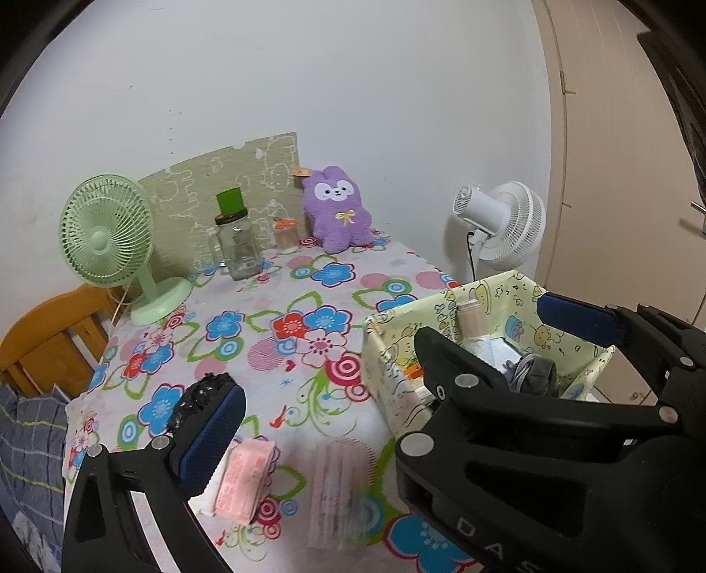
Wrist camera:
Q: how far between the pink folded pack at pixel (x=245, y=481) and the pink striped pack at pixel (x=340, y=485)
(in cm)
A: 9.0
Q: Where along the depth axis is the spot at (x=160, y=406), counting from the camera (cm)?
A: 27.9
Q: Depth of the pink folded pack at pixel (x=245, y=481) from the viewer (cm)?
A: 19.7
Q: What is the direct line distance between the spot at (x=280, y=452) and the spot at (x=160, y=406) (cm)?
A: 19.5
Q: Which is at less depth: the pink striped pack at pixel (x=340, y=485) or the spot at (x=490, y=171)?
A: pink striped pack at pixel (x=340, y=485)
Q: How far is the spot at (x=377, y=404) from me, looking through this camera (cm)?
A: 26.9
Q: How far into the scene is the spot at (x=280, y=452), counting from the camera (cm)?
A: 23.3
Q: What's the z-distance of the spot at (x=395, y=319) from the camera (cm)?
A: 23.7
